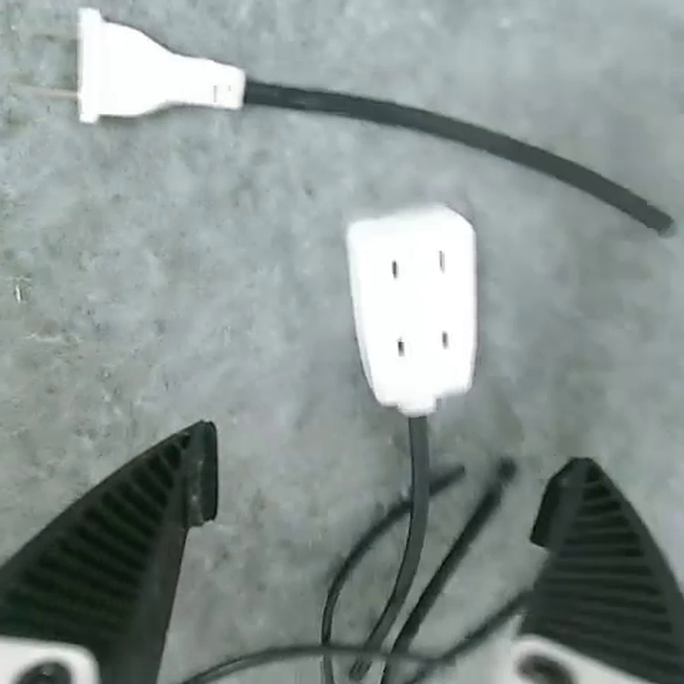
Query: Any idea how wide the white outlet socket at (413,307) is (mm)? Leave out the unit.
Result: 36
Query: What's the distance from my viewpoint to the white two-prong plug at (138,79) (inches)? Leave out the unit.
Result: 6.3
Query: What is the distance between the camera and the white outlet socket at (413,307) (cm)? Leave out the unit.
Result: 18.9
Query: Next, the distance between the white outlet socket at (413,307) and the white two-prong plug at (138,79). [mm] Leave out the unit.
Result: 97
